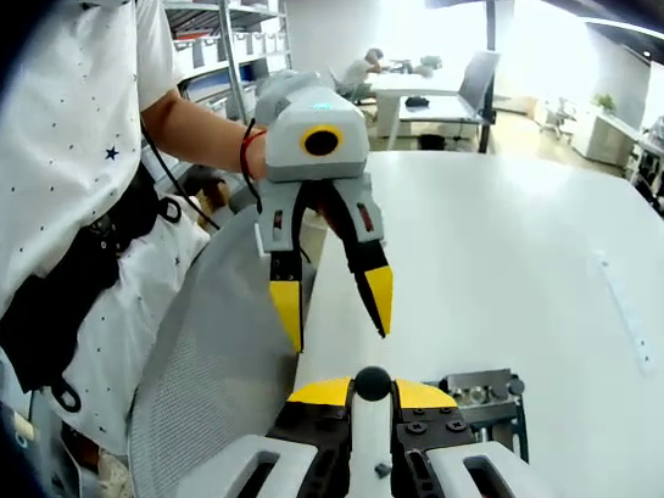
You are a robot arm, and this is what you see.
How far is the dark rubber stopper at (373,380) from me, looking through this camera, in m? About 0.115 m from the camera.
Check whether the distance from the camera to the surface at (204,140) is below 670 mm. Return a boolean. true
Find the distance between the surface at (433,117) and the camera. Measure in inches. Around 27.1 in.
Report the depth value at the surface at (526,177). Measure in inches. Depth: 22.2 in.
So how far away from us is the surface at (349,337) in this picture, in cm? Depth: 34.4 cm.
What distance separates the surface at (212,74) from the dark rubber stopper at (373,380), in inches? They're about 93.8 in apart.
